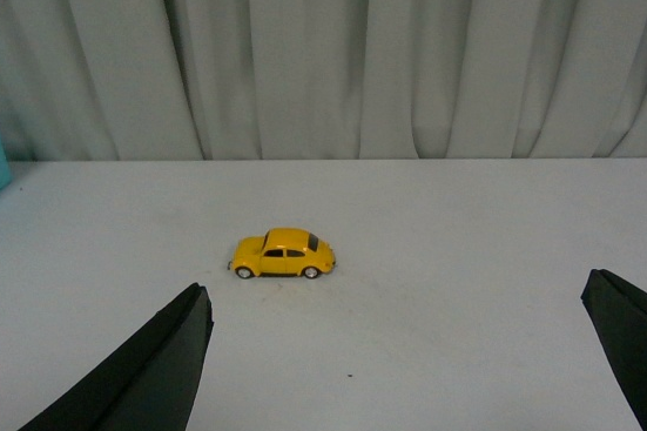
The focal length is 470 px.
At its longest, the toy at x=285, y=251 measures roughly 100 millimeters.
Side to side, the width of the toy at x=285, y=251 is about 47 millimeters.
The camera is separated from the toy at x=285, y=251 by 456 millimeters.
